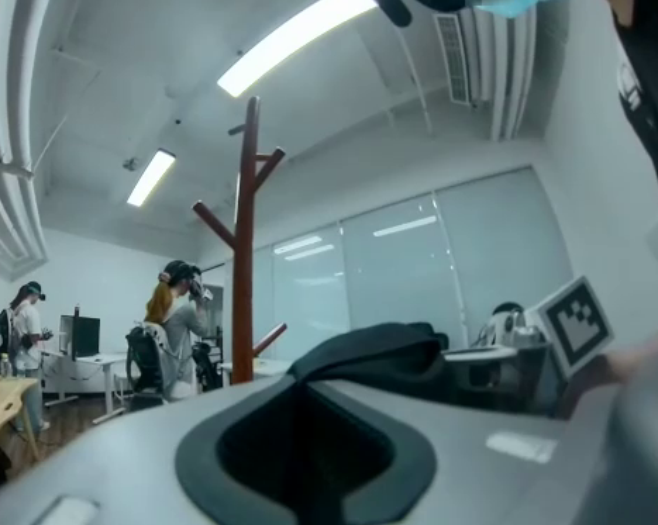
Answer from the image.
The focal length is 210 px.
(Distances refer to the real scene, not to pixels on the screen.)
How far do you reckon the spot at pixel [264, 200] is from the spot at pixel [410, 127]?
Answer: 2.52 meters
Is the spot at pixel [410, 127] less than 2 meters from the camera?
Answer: no
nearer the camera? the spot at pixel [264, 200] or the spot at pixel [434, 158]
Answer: the spot at pixel [434, 158]
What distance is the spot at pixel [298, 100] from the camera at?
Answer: 2.11 meters
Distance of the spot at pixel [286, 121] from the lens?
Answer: 2.37 meters
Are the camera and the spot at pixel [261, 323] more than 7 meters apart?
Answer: no
